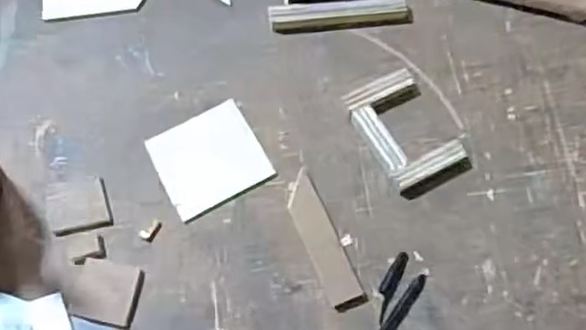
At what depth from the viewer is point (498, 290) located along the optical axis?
23.60 inches

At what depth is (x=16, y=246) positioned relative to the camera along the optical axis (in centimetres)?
59.0

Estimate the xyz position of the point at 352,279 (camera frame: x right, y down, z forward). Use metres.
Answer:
(0.050, 0.098, 0.597)

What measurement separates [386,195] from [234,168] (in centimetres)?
13.8

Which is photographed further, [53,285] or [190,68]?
[190,68]

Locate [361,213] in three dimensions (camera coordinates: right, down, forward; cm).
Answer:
(6.0, 4.2, 61.4)

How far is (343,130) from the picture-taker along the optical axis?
634 mm

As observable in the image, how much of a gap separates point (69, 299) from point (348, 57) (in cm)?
33.2

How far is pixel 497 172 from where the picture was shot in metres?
0.631

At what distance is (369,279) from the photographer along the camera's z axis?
23.54 inches

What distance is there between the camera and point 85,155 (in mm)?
622

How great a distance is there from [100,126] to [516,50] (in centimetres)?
40.1

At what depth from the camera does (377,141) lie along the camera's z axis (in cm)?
62.4

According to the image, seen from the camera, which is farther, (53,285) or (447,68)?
(447,68)

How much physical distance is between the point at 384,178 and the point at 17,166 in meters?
0.333

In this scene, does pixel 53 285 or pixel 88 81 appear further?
pixel 88 81

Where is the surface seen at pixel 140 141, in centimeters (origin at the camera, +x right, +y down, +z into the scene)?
(-14.1, -2.2, 62.6)

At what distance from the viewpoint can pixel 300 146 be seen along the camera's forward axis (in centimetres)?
62.7

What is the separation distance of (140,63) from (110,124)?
0.067 m

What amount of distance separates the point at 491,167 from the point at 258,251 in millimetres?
223

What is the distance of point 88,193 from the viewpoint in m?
0.609
